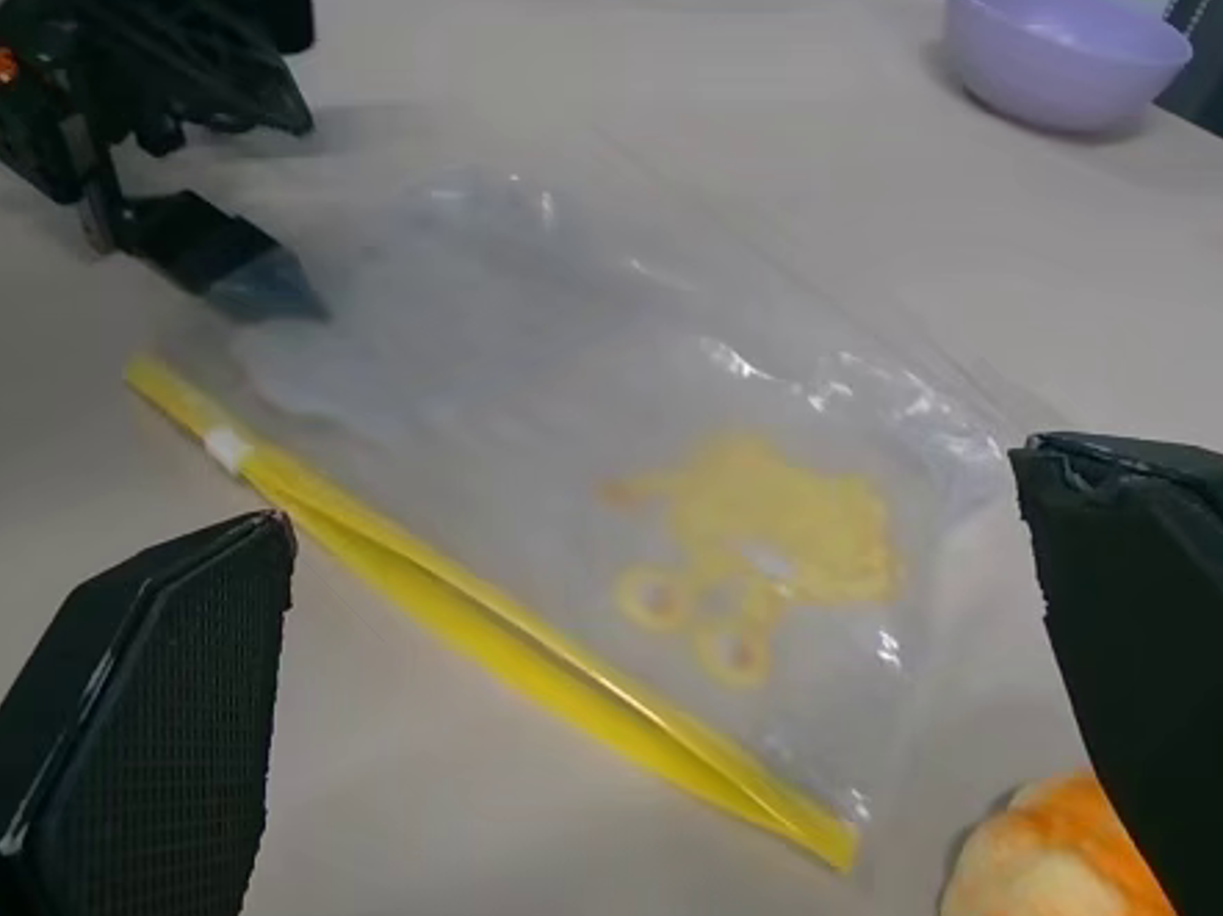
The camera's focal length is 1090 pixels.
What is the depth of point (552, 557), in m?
0.280
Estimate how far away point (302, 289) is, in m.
0.343
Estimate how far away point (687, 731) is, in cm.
24.7
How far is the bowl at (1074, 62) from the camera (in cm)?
55.9
